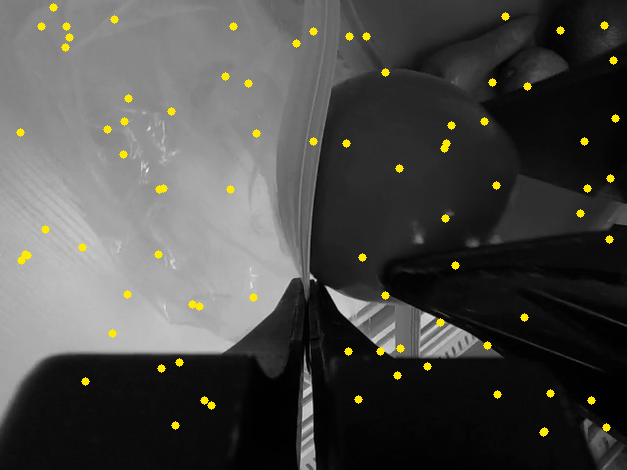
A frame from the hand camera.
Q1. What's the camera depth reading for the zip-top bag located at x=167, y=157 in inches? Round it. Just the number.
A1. 11

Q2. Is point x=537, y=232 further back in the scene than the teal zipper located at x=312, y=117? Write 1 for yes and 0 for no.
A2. 1

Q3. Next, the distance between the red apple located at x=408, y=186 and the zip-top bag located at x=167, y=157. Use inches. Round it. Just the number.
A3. 8

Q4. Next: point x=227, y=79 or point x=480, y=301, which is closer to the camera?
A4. point x=480, y=301

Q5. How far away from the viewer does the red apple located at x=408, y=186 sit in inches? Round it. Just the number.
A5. 4

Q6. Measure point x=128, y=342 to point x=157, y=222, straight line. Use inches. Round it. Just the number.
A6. 4

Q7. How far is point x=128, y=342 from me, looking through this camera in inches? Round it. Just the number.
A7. 12

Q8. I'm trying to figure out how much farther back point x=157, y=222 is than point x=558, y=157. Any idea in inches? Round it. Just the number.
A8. 5

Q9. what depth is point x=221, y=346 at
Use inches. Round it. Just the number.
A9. 14

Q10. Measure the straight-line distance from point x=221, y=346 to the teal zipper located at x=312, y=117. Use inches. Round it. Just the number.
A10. 11

